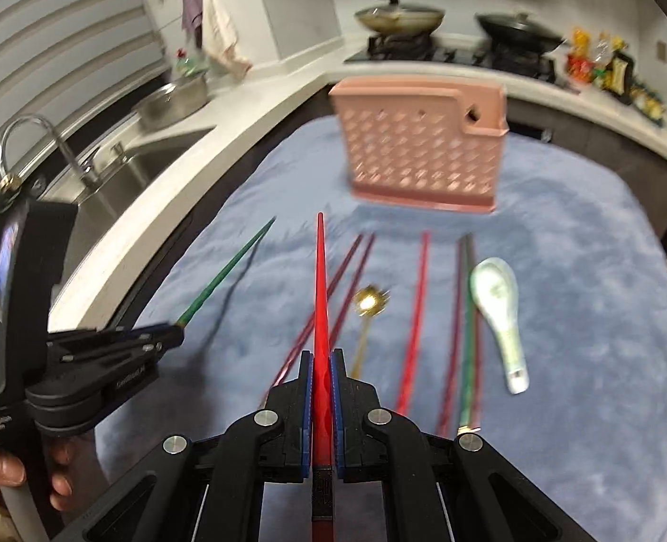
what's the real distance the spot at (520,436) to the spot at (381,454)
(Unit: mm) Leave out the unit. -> 181
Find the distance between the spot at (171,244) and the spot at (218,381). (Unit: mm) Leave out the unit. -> 257
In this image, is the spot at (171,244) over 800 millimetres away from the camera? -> no
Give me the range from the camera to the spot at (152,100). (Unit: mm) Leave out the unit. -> 610
